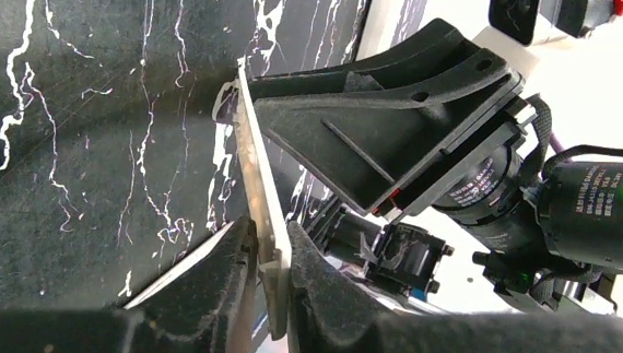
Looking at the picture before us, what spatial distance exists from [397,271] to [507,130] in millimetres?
348

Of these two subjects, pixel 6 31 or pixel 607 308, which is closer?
pixel 6 31

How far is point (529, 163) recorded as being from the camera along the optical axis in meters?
0.284

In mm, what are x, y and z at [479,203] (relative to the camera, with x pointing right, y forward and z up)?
(96, 280, -16)

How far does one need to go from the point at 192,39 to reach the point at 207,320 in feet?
0.474

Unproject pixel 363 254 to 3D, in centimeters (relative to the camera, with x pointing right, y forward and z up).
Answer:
(6.2, 58.6, -9.4)

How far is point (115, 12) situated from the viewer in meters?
0.141

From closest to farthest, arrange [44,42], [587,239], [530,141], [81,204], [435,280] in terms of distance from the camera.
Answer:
[44,42] < [81,204] < [587,239] < [530,141] < [435,280]

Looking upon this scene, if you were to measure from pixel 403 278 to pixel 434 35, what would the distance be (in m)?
0.353

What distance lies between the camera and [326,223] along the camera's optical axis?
58.0 cm

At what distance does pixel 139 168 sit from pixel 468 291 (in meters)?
0.453

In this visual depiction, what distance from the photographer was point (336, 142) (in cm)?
23.4

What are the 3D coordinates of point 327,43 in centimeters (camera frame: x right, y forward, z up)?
(1.1, 33.9, 9.6)

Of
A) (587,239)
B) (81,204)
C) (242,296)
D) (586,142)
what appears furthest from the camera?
(586,142)

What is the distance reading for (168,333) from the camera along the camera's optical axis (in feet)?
0.138

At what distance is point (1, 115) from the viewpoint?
0.117m

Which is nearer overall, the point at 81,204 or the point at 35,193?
the point at 35,193

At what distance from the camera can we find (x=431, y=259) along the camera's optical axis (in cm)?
55.5

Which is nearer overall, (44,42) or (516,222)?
(44,42)

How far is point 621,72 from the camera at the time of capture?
0.675 meters

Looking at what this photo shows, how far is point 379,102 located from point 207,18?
0.087 metres

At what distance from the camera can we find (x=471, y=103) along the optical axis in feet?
0.746

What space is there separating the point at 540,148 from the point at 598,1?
8.4cm
